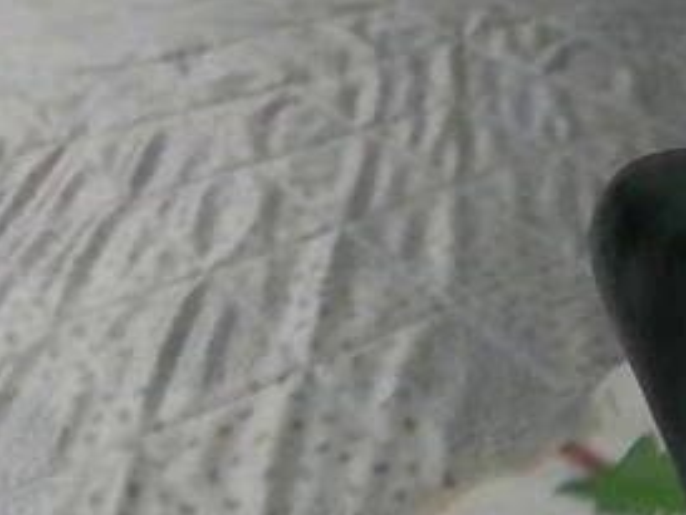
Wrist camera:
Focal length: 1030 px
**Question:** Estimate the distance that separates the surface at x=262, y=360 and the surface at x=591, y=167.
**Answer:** 30.5 centimetres

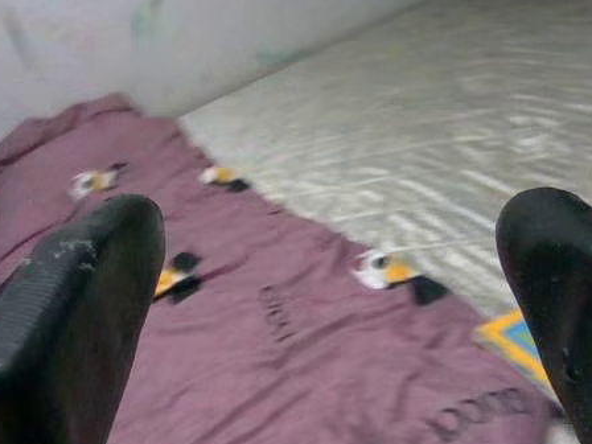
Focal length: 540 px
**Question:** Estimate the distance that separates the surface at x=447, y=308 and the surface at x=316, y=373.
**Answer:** 15.9 centimetres

